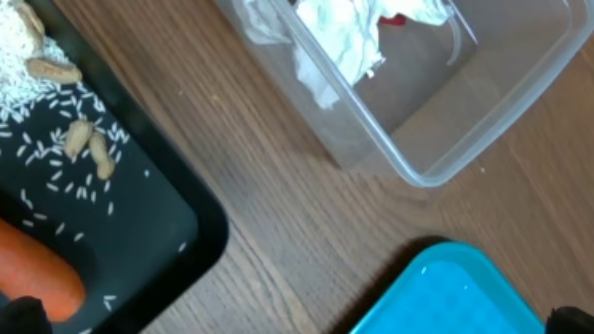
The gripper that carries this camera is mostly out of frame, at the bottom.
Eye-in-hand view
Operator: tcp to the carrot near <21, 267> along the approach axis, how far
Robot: 13.8 cm
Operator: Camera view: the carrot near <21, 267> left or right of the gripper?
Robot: left
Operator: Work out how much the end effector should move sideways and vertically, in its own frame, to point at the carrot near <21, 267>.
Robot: left by 14.2 cm / down by 10.1 cm
